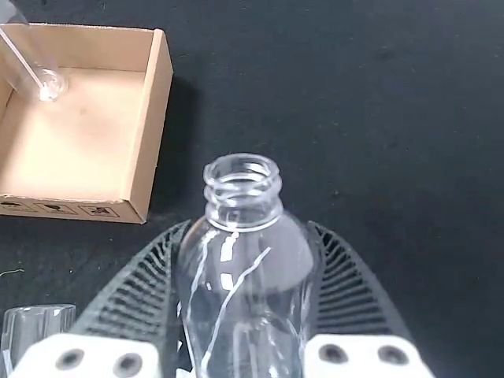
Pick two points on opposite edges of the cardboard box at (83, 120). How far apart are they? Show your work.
True size ≈ 16.5 cm
Opposite edges: (78, 218), (89, 27)
Apparent size = √((89 − 78)² + (218 − 27)²) = 191 px
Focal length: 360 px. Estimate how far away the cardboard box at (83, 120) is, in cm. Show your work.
Depth = focal length × true size / apparent size = 360 × 16.5 / 191 = 31.1 cm
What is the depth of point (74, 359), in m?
0.089
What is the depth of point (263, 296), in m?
0.121
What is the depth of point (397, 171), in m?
0.306
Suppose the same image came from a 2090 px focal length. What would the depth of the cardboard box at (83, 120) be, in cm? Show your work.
Depth = focal length × true size / apparent size = 2090 × 16.5 / 191 = 180.5 cm
